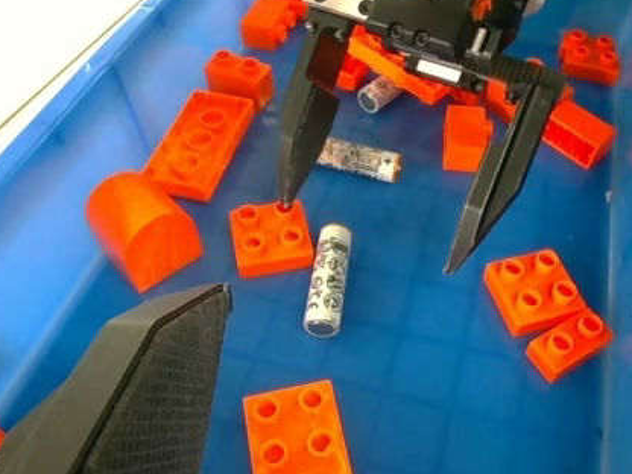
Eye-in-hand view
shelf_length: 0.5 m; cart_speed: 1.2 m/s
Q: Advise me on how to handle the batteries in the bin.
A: Grip gently around the sides; don't crush or puncture.
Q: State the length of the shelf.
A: The shelf is 0.5 m long.
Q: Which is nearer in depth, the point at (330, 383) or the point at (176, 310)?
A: the point at (176, 310)
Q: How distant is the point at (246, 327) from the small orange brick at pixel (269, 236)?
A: approx. 1.6 inches
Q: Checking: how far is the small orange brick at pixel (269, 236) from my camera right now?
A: approx. 9.8 inches
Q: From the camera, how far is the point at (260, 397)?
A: approx. 7.9 inches
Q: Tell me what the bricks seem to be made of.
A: Hard, glossy plastic.
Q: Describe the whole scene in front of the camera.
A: A blue plastic bin holds scattered orange toy building bricks and a few cylindrical batteries with printed white wrappers. Dark gripper fingers reach in from the top of the view, and another dark, textured piece juts in at the lower left. The bricks come in several shapes, including a rounded one on the left.
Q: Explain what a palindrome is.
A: A palindrome is a word or phrase that reads the same forwards and backwards, such as "level".
